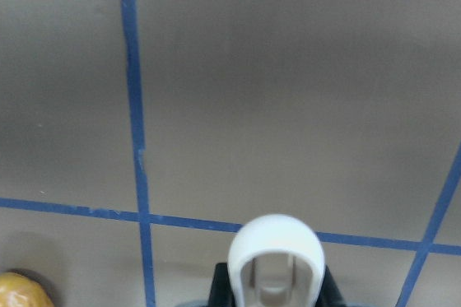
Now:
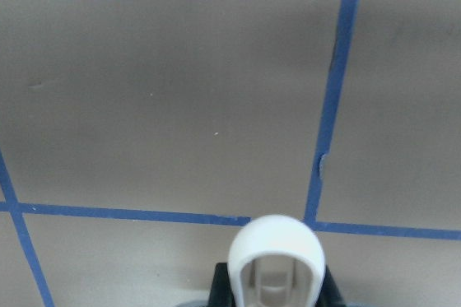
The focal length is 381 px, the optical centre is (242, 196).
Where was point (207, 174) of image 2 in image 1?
[51, 167]
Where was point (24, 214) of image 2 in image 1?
out of view
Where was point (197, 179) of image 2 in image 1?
[43, 172]
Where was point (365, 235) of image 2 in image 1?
[203, 231]
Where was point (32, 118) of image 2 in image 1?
out of view
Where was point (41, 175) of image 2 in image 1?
out of view
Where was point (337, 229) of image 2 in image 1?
[176, 224]
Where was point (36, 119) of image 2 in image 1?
out of view
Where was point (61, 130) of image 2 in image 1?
out of view
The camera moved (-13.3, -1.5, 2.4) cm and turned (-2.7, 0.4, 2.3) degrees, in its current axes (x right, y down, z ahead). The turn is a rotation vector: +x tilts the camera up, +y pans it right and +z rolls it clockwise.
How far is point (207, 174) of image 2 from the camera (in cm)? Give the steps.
Match in image 1: (51, 167)
Lens distortion: small
With the camera's turn undone = (51, 167) rotated by (2.7, -0.4, -2.3) degrees = (45, 157)
Disparity in x = 45 - 207 = -162 px
Pixels from centre = 45 - 242 = -197 px
Depth = (focal length * move right - pixels from centre * move ahead) / disparity = (381 * (-13.3) - (-197) * 2.4) / (-162) = (-5067.3 - (-472.8)) / (-162) = -4594.5 / (-162) = 28.4 cm
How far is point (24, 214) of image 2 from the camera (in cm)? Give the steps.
Match in image 1: out of view, so can't triangulate
Depth: about 30.8 cm
